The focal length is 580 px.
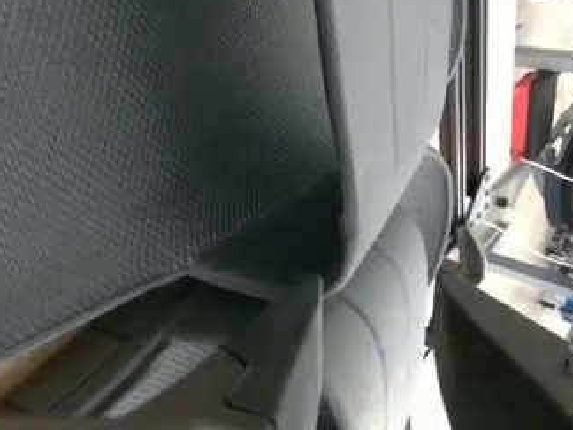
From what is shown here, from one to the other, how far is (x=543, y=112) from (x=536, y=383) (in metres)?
2.64

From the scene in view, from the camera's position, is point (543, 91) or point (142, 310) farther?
point (543, 91)

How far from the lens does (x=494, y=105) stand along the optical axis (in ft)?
2.13

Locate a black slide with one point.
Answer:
(370, 257)

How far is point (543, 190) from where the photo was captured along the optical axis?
2.68m

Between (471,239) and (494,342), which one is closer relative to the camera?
(494,342)

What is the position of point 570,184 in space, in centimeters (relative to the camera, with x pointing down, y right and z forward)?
(-13.9, 132.1, 258.7)

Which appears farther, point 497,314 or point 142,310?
point 142,310

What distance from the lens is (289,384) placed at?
0.07 m

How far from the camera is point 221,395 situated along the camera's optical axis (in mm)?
63

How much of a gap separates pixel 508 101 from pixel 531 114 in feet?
6.07

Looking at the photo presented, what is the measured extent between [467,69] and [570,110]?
231.1 cm

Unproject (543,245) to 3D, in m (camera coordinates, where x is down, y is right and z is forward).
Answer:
(0.166, 1.416, 3.078)

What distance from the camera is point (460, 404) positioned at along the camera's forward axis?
8.7cm

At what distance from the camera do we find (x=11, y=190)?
0.11 metres

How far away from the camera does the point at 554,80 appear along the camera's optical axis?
238.2cm

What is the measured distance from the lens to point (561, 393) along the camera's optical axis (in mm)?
61
